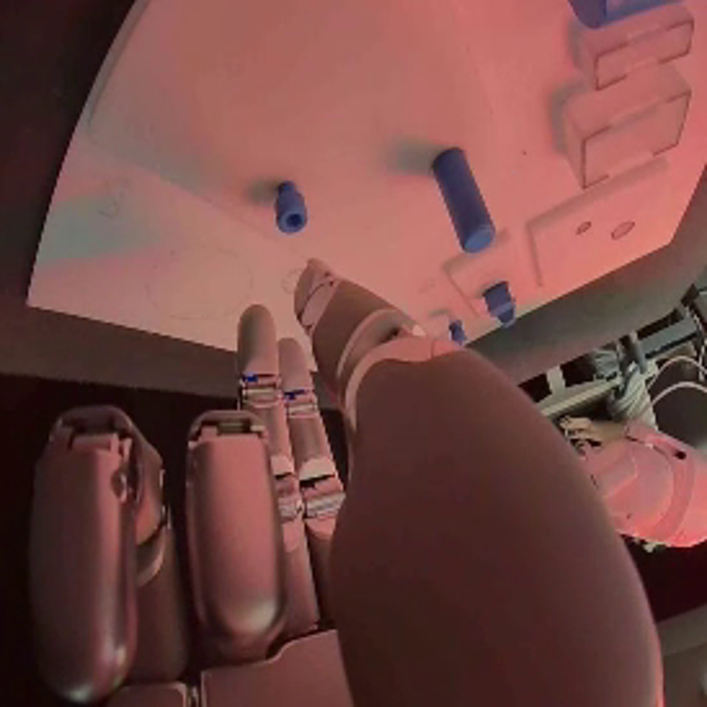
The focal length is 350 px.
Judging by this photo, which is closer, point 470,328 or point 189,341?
point 189,341

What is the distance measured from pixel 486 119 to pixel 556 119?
0.042 metres

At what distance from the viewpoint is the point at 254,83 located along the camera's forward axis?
0.379 feet

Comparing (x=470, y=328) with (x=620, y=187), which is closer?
(x=620, y=187)

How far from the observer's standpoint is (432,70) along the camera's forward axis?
0.413ft

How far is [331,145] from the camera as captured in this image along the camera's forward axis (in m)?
0.150

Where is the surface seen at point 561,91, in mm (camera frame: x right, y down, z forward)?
(98, -107, 137)

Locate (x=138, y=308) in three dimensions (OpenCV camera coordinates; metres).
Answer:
(-0.138, -0.027, 0.202)

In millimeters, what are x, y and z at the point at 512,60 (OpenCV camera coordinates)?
(65, -104, 124)

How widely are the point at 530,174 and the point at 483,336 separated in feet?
0.763

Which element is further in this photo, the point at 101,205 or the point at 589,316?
the point at 589,316

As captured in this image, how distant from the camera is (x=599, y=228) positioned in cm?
23.1

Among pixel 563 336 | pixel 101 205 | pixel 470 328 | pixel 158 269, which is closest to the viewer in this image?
pixel 101 205

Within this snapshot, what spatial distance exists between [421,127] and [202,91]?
95mm

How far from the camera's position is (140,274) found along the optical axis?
181mm

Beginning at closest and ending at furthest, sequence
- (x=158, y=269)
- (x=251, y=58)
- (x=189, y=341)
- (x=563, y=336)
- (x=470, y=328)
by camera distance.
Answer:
(x=251, y=58), (x=158, y=269), (x=189, y=341), (x=470, y=328), (x=563, y=336)

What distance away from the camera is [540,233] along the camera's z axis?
231mm

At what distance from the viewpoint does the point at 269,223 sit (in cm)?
17.9

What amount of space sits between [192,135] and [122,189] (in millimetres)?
40

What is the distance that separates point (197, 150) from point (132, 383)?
0.209 m

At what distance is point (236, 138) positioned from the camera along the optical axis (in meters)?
0.133

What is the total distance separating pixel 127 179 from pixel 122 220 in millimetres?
24

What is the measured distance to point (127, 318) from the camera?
20.5 centimetres
